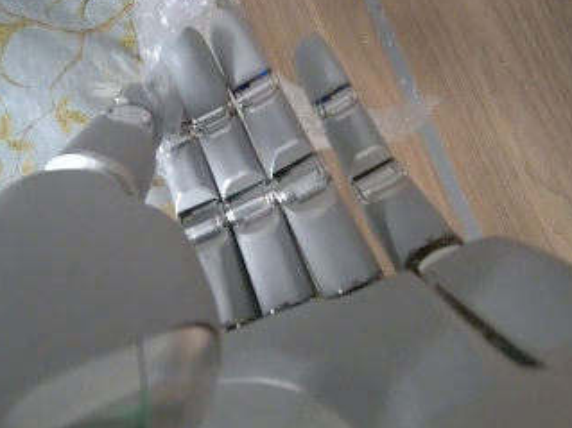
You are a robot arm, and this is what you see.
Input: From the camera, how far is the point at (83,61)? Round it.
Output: 0.54 meters
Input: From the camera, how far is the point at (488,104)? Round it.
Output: 0.34 meters
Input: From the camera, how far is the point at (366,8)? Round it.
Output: 0.42 meters
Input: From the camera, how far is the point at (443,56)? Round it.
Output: 0.36 meters
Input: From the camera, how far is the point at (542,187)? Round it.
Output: 0.32 meters
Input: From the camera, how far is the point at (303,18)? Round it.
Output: 0.52 meters
